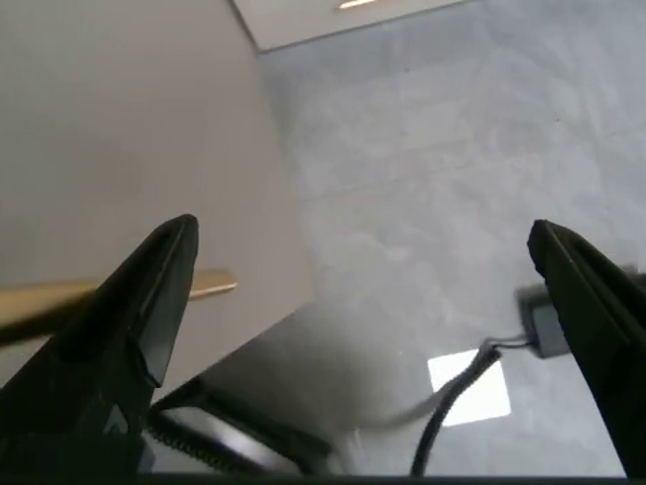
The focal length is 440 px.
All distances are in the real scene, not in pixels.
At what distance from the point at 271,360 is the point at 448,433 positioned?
321 millimetres

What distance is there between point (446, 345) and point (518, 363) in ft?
0.389

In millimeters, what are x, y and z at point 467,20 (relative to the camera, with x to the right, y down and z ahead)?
(248, -380, 748)

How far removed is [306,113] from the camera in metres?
0.766

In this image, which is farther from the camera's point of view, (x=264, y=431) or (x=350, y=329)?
(x=350, y=329)

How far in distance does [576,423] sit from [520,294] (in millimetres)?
229

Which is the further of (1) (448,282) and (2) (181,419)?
(1) (448,282)

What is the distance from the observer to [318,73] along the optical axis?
76.6 centimetres

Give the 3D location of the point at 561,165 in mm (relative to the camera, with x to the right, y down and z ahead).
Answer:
(404, -131, 734)

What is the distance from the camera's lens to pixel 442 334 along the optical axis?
2.402 ft

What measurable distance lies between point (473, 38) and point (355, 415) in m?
0.673

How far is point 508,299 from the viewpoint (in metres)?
0.720

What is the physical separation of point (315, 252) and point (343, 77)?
30.7 centimetres

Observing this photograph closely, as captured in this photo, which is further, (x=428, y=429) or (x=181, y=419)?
(x=428, y=429)

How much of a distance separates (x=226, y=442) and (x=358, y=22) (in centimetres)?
65.3

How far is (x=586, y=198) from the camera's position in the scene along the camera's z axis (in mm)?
725

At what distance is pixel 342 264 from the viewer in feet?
2.463

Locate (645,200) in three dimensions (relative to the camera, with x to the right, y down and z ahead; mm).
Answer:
(538, -71, 719)

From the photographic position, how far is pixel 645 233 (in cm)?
71.5

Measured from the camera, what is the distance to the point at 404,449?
0.736 meters

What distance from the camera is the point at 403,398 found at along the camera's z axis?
739mm
